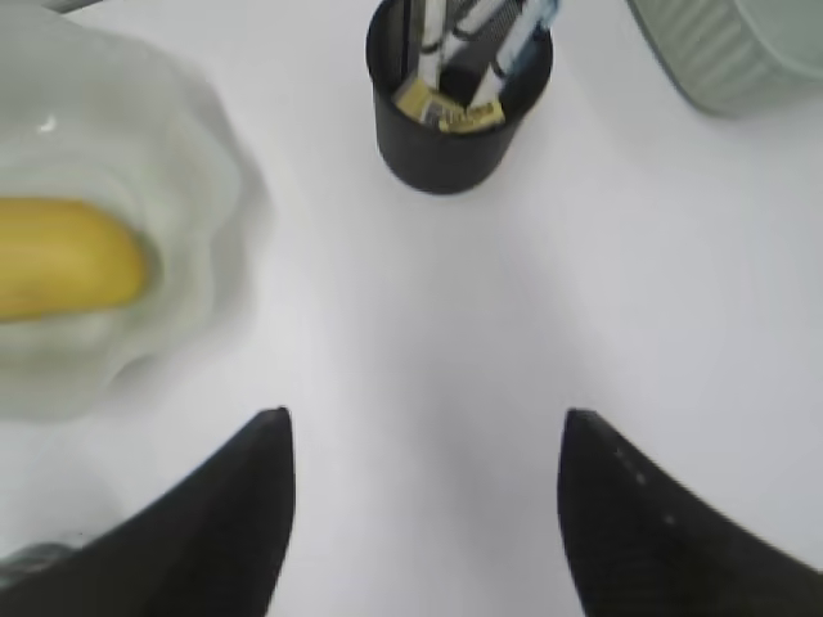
Work out how the tool tip must move in its own frame to touch the eraser seen at x=450, y=115.
Answer: right: 1.3 centimeters; up: 4.5 centimeters; forward: 19.1 centimeters
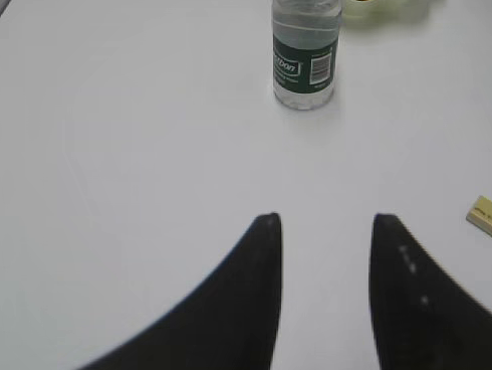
Work out how the tool tip must move in its own frame to touch the bottle.
Answer: left: 1.1 centimeters; up: 0.3 centimeters; forward: 29.6 centimeters
